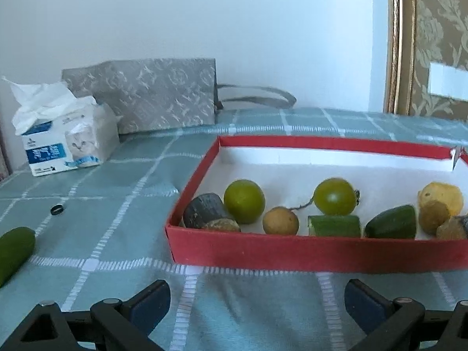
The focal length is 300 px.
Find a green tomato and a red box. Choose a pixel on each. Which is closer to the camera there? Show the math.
Green tomato: pixel (334, 195), depth ~ 23.4 cm
Red box: pixel (192, 246), depth ~ 19.4 cm
Comparison: 19.4 < 23.4
Closer to the camera: red box
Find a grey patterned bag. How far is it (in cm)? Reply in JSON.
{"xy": [155, 94], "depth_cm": 45.3}
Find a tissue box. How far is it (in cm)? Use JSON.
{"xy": [83, 138], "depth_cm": 34.3}
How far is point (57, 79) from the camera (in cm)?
67.8
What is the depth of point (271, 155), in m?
0.35
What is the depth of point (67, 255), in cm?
21.2
